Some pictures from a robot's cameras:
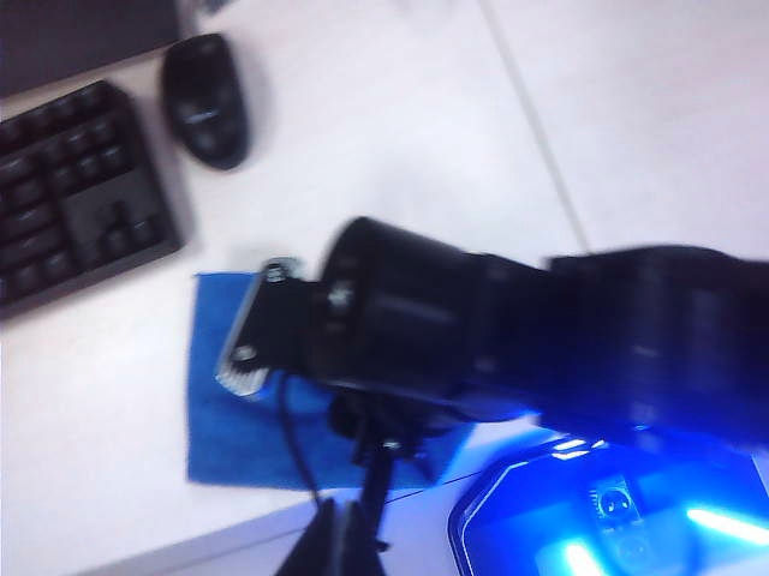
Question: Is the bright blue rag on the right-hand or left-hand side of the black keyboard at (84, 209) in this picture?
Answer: Right.

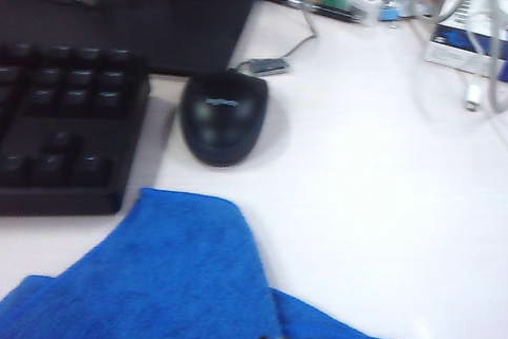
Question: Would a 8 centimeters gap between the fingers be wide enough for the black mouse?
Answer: Yes.

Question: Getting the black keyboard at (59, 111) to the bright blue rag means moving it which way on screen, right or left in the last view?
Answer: Right.

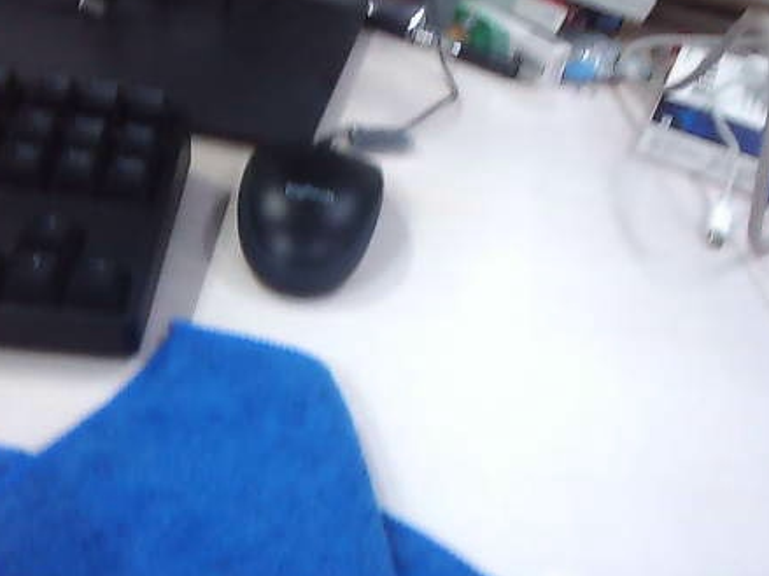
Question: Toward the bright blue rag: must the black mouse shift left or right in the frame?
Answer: Left.

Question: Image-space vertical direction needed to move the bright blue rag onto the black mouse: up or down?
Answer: Up.

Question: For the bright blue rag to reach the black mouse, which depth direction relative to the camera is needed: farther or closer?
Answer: Farther.

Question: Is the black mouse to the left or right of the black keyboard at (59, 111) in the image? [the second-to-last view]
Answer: Right.

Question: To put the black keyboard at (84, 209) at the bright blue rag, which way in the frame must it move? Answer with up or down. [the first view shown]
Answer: Down.

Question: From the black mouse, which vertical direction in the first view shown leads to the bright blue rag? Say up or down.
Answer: Down.

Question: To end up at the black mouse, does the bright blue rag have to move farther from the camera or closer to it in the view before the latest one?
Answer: Farther.

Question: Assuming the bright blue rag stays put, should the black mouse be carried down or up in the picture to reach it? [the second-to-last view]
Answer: Down.

